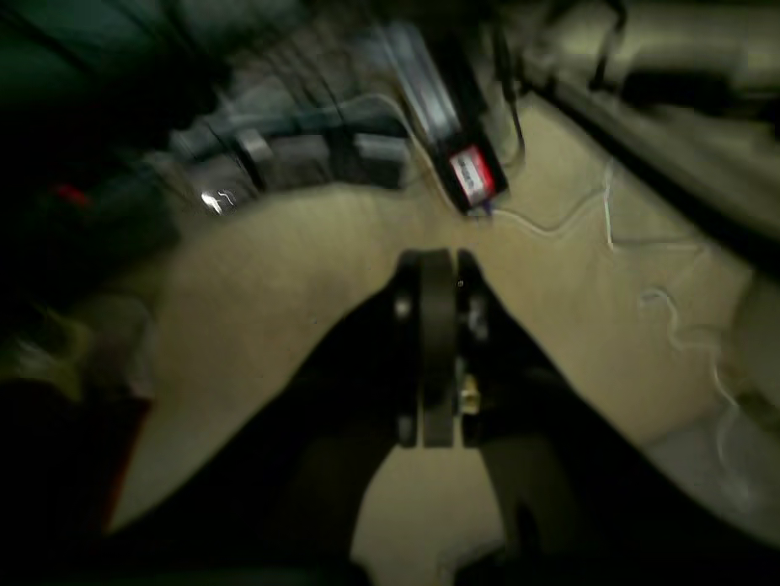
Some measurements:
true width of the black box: 10.8 centimetres.
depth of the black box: 79.1 centimetres.
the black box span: 28.7 centimetres.
